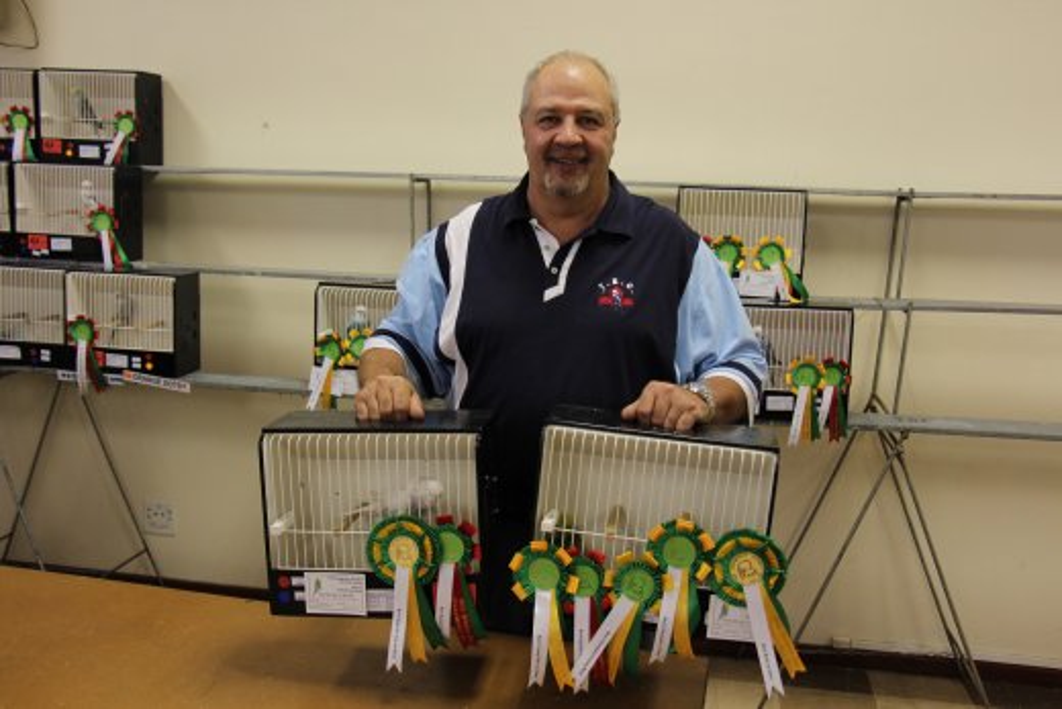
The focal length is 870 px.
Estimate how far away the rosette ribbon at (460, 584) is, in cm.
106.1
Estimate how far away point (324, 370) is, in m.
2.316
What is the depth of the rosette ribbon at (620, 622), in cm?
99.0
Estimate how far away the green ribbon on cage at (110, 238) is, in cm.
254.7
